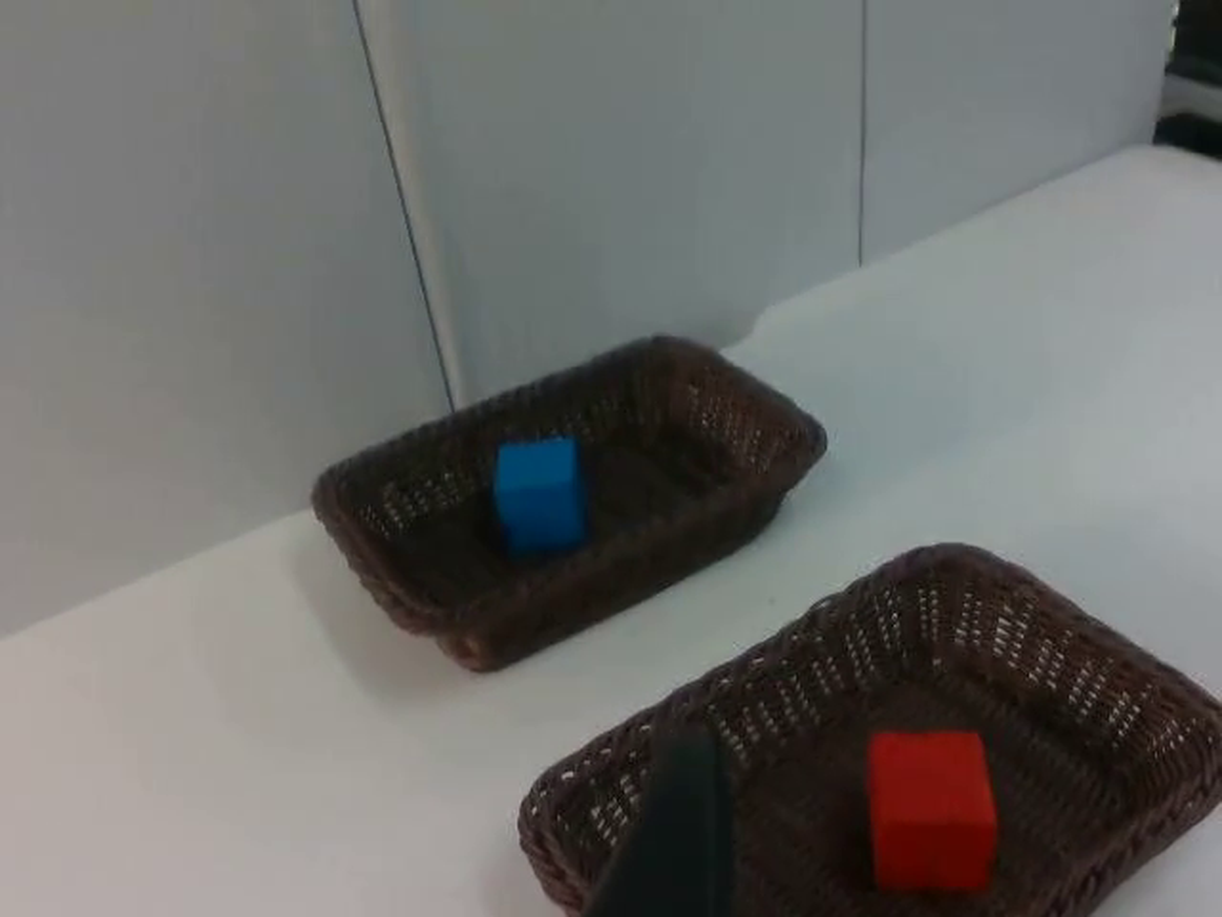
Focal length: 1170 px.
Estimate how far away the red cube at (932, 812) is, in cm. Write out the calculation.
Physical size ≈ 5.1 cm
Endpoints: (872, 814), (996, 810)
Size in the image = √((996 - 872)² + (814 - 810)²) = 124 px
Depth = focal length · physical size / size in the image = 1170 · 5.1 / 124 = 48.1 cm
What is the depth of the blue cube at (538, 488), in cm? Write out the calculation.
Physical size ≈ 6.9 cm
Endpoints: (533, 442), (546, 550)
Size in the image = √((546 - 533)² + (550 - 442)²) = 109 px
Depth = focal length · physical size / size in the image = 1170 · 6.9 / 109 = 74.1 cm
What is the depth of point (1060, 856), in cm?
53.3
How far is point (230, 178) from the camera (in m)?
0.70
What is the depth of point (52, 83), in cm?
62.9
